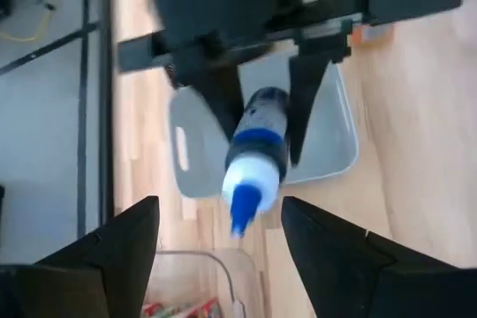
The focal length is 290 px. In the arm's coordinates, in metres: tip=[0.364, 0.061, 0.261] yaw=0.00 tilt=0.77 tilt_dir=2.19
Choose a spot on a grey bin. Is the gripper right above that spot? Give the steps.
Grey bin: at (335, 150)
Spot straight below the gripper: (244, 215)
Offset right in the picture ~ 0.030 m
Offset up in the picture ~ 0.088 m
Picture right, in the arm's axes = (cos(yaw), sin(yaw)) = (cos(0.00), sin(0.00)) = (1.000, 0.000)
Picture up, in the arm's axes = (-sin(yaw), cos(yaw)) = (0.000, 1.000)
Move = offset right * picture right + offset up * picture up = 0.030 * (1.000, 0.000) + 0.088 * (0.000, 1.000) = (0.030, 0.088) m
New position = tip + move = (0.364, 0.061) + (0.030, 0.088) = (0.394, 0.149) m
Length of the move = sqrt(0.030**2 + 0.088**2) = 0.093 m
Lined up (within 0.02 m)? 0.093 >= 0.02, so no
